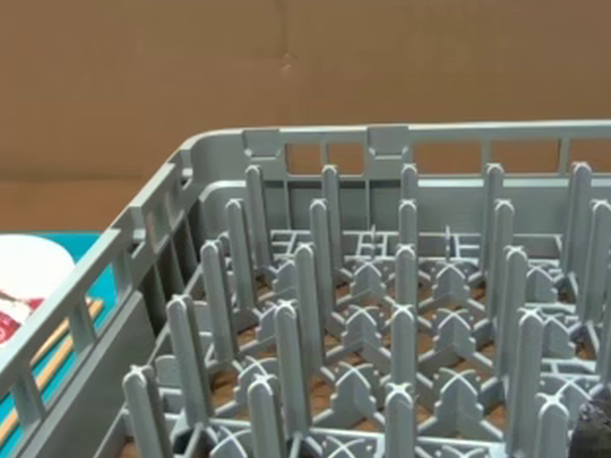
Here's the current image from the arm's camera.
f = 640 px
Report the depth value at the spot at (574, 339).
0.390 m
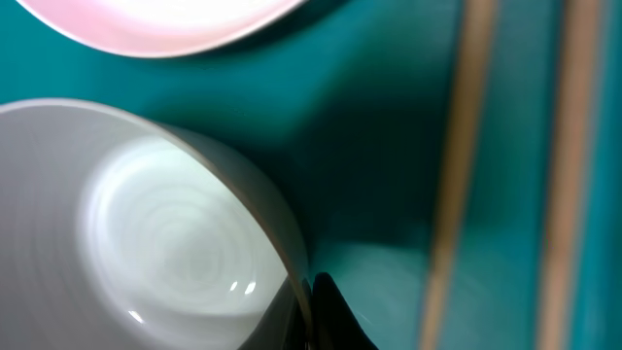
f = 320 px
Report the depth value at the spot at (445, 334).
0.115 m
